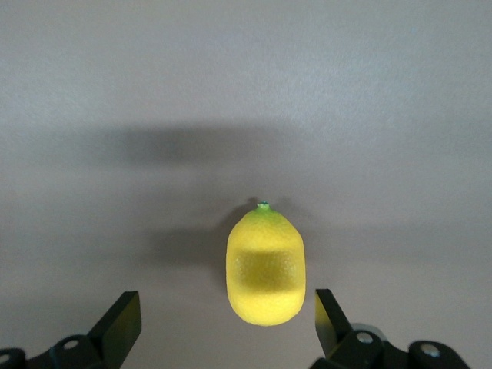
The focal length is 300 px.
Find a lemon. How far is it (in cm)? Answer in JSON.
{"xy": [265, 263], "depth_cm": 19.2}
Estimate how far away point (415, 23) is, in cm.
20.6
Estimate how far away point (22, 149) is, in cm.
24.0
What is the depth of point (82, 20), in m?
0.216
